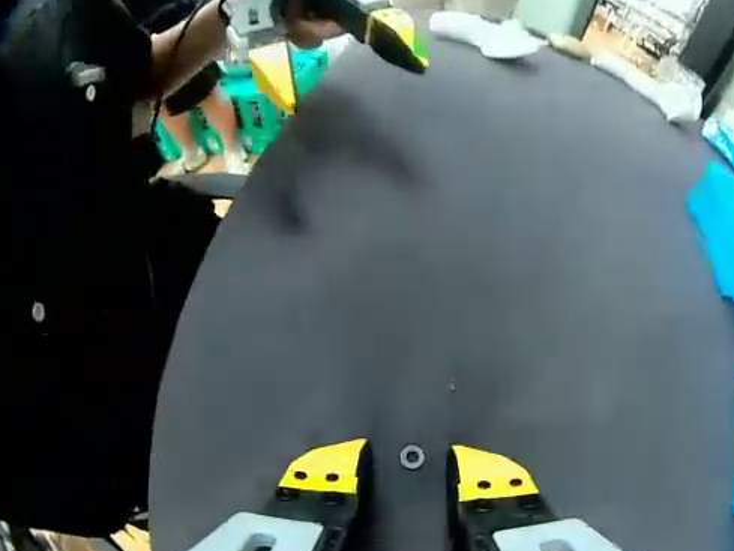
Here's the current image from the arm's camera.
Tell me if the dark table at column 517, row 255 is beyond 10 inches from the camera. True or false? false
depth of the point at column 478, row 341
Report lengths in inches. Somewhere near 5.3 inches.
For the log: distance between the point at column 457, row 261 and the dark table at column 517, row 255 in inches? Approximately 1.4 inches.
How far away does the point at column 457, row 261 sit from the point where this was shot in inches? I'd estimate 6.1 inches.
